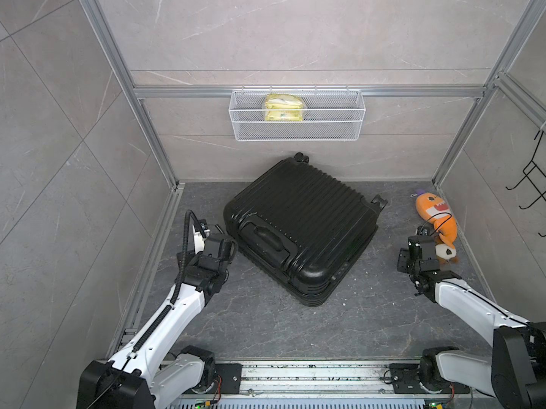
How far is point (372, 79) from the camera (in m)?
0.920
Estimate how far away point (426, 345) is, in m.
0.812
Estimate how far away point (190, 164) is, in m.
1.186
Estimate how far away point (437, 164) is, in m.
1.202
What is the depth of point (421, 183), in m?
1.228
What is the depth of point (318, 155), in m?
1.186
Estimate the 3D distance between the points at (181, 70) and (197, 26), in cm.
15.6
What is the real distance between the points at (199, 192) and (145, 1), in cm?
67.0
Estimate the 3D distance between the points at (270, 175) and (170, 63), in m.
0.471
